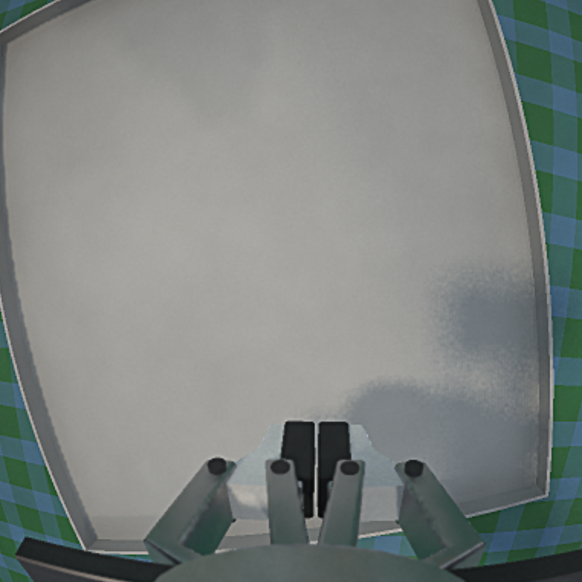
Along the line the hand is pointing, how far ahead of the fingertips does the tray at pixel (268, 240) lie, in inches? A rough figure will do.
around 4 inches
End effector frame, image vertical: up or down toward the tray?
up
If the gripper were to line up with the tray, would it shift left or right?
left
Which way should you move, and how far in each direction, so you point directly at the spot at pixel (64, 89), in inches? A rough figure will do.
5 inches left, 5 inches up
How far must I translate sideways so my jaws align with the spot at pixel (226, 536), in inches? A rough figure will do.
2 inches left
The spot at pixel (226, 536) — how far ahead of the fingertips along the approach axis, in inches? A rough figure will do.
around 2 inches
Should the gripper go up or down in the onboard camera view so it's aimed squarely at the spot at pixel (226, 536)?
down
